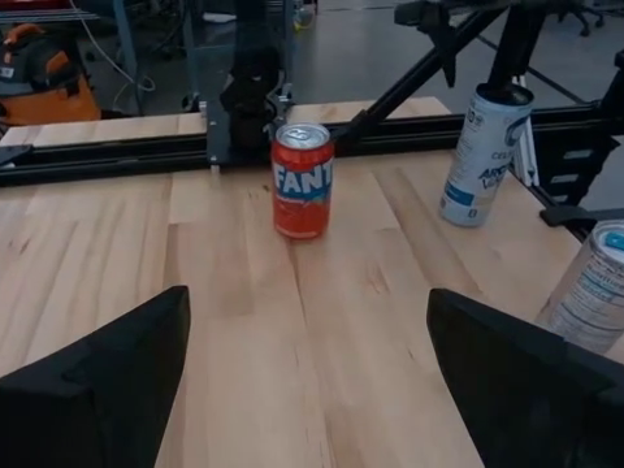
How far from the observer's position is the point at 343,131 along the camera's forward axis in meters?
0.616

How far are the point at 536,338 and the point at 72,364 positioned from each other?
79mm

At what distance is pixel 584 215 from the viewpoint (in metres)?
0.533

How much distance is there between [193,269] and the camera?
450 millimetres

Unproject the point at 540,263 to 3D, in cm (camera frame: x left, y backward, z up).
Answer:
(-24.9, -47.8, -3.2)

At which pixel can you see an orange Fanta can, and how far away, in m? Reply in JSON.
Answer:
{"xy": [300, 181], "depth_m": 0.428}

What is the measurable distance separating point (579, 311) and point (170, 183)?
479 mm

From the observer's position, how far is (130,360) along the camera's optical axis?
65mm

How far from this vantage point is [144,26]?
339.4 cm

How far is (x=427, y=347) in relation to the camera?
1.274ft

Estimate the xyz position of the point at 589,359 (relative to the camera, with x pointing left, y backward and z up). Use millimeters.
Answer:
(-46, -73, -21)

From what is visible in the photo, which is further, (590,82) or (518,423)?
(590,82)

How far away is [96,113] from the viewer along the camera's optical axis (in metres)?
2.183

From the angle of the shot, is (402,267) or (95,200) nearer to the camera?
(402,267)

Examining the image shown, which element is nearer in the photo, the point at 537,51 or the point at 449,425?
the point at 449,425

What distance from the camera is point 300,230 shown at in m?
0.471

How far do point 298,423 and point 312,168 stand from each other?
0.233m

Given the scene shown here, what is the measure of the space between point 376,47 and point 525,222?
341.7cm
